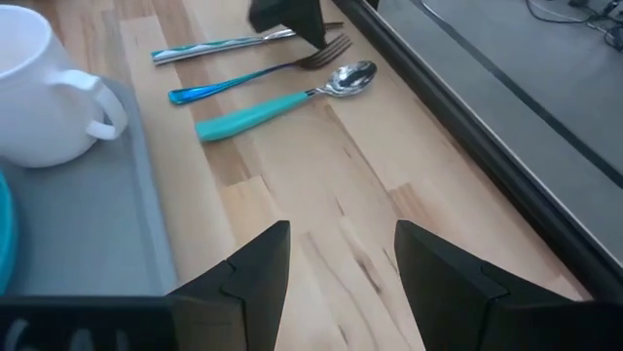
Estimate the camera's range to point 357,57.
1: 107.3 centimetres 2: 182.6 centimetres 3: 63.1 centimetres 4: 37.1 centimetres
4
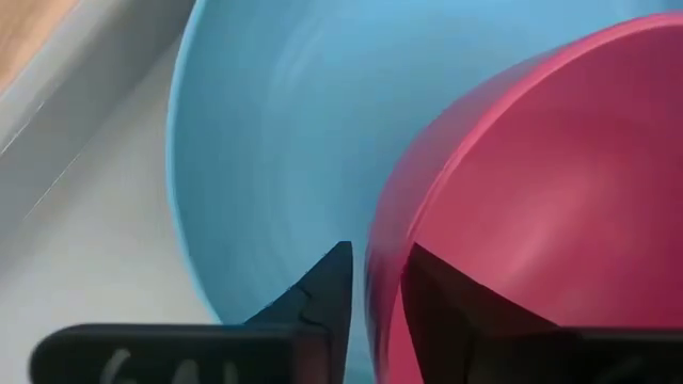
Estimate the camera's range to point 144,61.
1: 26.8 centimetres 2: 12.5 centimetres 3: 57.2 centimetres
2
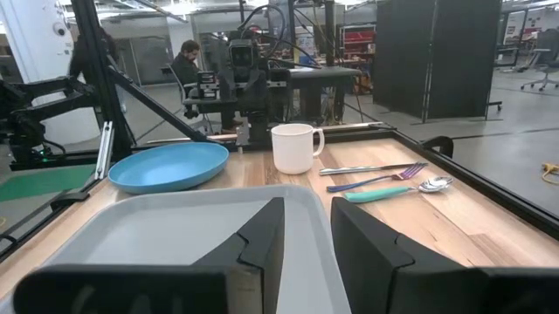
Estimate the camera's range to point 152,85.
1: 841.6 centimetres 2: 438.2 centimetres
2
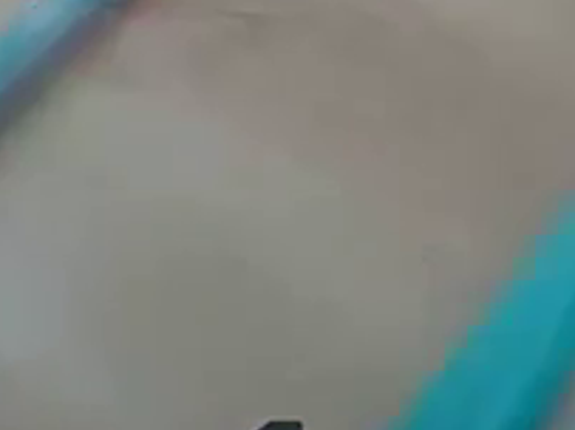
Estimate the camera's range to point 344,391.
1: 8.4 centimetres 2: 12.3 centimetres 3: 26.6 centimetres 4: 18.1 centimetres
2
